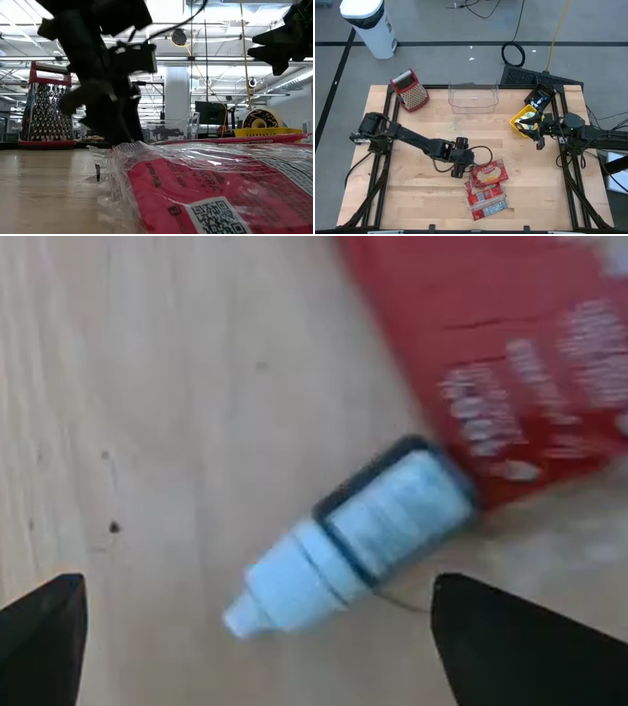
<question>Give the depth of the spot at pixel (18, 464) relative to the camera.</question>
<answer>0.133m</answer>
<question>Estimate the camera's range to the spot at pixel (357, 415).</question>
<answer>0.130m</answer>
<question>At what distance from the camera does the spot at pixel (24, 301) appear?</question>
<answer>0.139m</answer>
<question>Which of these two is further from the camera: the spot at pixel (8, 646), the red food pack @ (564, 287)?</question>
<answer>The red food pack @ (564, 287)</answer>
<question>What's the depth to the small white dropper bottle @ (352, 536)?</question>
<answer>0.111m</answer>
